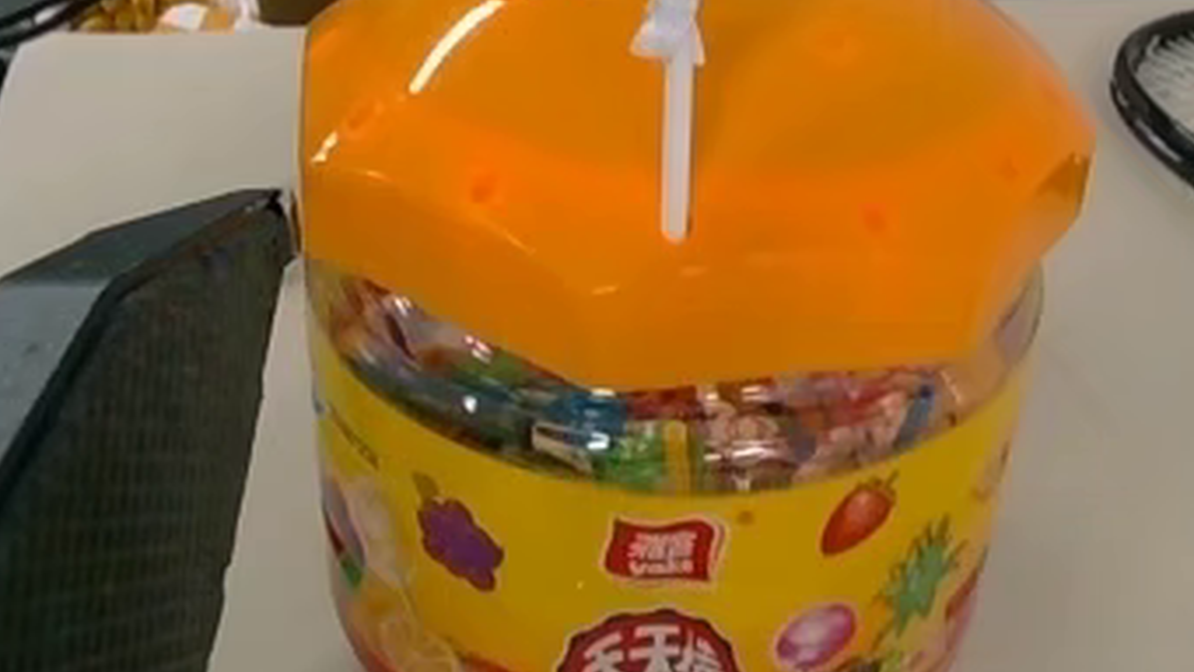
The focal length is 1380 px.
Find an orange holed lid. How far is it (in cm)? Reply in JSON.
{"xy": [891, 148], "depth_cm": 21.6}
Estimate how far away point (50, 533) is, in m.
0.064
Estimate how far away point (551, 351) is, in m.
0.208
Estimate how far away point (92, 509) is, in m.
0.068
